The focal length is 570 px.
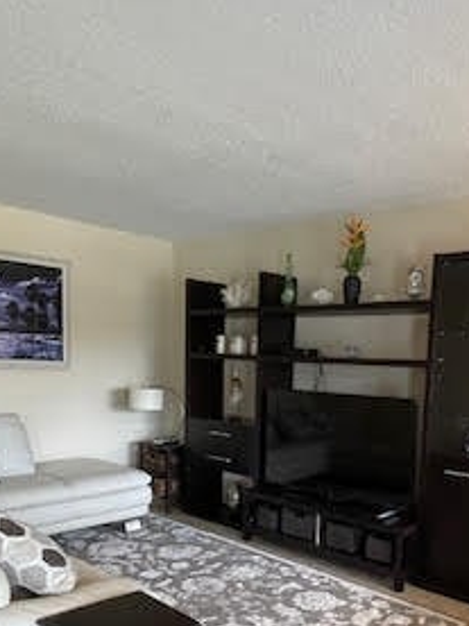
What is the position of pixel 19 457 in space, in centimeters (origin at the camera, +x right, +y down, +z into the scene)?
(-157, 111, 430)

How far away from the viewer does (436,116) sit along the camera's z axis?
2.71 m

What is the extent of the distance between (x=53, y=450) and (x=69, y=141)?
2.68 metres

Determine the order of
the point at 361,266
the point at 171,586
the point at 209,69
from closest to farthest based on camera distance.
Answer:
the point at 209,69
the point at 171,586
the point at 361,266

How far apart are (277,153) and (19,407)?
2.94 meters

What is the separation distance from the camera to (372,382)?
4.09 metres

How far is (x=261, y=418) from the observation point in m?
4.23

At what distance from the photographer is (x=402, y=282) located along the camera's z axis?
406 centimetres

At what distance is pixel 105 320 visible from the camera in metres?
5.35

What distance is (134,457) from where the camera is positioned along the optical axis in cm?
543

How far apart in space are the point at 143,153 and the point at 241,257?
6.14 ft

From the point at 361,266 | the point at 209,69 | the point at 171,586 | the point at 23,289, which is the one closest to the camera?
the point at 209,69

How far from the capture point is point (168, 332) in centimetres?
578

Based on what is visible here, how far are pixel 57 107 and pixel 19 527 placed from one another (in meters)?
1.86

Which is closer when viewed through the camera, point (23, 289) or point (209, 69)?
point (209, 69)

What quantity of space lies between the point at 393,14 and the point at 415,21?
0.28 feet

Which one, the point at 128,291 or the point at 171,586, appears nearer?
the point at 171,586

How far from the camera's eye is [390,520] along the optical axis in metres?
3.29

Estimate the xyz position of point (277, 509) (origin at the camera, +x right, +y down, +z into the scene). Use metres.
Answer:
(0.31, 1.44, 3.93)

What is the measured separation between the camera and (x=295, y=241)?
4794mm

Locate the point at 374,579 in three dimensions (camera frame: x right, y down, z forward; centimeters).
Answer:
(89, 170, 330)

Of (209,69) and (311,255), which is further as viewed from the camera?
(311,255)

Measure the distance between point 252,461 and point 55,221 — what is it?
99.3 inches
